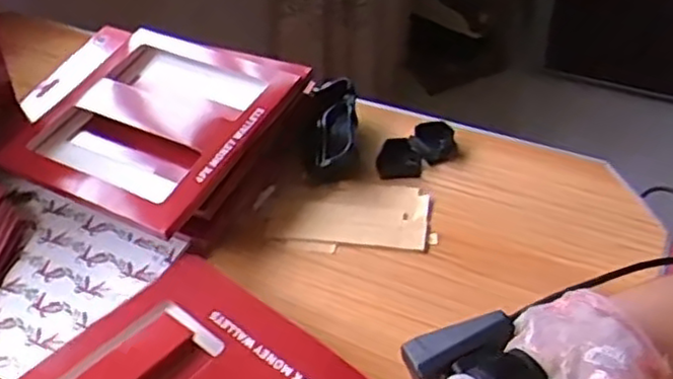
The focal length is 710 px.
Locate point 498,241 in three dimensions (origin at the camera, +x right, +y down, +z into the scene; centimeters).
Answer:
(12.9, 4.2, 56.5)

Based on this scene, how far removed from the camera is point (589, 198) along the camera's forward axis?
593mm

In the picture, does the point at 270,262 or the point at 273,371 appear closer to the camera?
the point at 273,371

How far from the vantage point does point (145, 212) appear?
53.3 centimetres

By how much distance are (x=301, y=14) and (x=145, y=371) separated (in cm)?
132.3

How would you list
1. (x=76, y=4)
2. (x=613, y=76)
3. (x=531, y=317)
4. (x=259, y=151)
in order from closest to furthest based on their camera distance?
(x=531, y=317), (x=259, y=151), (x=76, y=4), (x=613, y=76)

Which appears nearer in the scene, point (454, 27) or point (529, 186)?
point (529, 186)

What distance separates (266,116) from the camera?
1.910 feet

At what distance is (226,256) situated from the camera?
1.868 feet

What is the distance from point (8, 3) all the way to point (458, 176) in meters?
0.762

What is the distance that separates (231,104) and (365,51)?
1274mm

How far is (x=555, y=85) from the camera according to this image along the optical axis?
78.86 inches

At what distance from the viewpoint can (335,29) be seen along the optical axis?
175.1cm

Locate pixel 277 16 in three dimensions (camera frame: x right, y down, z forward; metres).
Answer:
(-0.138, -0.402, 1.649)

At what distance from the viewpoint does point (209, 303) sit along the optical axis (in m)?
0.494

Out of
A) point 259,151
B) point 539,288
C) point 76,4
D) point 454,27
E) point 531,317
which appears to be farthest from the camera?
point 454,27

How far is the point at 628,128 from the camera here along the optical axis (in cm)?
191.2

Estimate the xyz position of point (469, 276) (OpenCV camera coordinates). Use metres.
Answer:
(0.102, 0.067, 0.544)

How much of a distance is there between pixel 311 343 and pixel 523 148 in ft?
0.939

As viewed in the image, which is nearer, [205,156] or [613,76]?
[205,156]

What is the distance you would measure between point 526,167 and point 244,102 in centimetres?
25.6

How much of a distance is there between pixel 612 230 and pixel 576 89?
4.903ft

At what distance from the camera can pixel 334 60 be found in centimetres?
185.5
